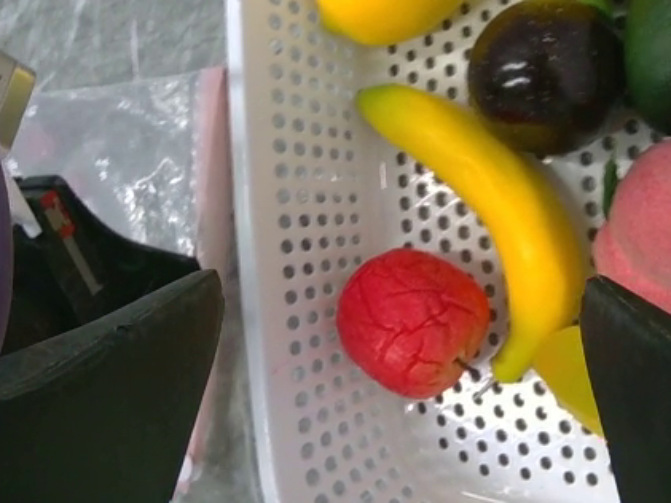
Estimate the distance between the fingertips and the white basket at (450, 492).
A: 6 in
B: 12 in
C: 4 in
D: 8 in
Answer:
D
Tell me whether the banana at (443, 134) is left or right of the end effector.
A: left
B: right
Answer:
B
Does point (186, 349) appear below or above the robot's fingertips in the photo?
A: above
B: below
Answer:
B
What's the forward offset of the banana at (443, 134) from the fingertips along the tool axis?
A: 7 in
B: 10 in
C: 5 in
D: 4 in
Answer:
C
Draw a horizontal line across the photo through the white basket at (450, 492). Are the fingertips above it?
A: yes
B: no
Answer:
A
